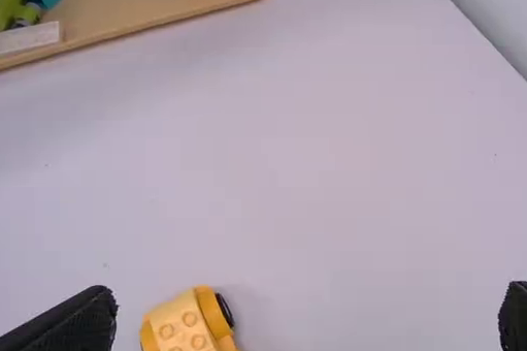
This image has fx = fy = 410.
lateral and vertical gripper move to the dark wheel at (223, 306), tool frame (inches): left 2.5, down 5.9
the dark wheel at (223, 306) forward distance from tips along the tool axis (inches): 5.7
